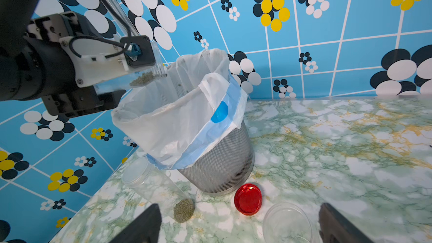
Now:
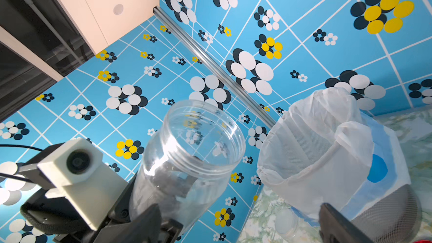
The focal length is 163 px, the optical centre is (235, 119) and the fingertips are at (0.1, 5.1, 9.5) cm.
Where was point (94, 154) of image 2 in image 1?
out of view
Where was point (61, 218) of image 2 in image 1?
out of view
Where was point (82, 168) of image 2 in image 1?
out of view
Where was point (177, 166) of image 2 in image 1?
out of view
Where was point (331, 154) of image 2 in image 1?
[190, 97]
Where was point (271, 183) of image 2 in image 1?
[123, 122]
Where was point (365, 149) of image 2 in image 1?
[218, 96]
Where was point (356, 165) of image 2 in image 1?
[207, 108]
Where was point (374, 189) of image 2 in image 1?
[214, 129]
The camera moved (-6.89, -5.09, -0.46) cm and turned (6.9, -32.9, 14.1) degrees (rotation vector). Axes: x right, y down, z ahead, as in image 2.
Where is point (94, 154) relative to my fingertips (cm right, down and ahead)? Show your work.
Same point in image 1: out of view, so can't triangulate
Estimated depth ≈ 16.1 cm
Right of the camera ≈ -13.9 cm
Down from the camera ≈ 3.2 cm
From the fingertips = (right, down, depth) − fingertips = (-13.9, 3.2, 16.1) − (0.1, 5.1, 9.5) = (-14.0, -1.9, 6.6) cm
Would closing now pinch that exact spot? no
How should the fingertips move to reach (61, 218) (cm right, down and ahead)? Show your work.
Same point in image 1: out of view, so can't triangulate
Estimated depth ≈ 19.8 cm
Right of the camera ≈ -21.2 cm
Down from the camera ≈ 11.2 cm
From the fingertips = (right, down, depth) − fingertips = (-21.2, 11.2, 19.8) − (0.1, 5.1, 9.5) = (-21.3, 6.1, 10.3) cm
Would closing now pinch that exact spot? no
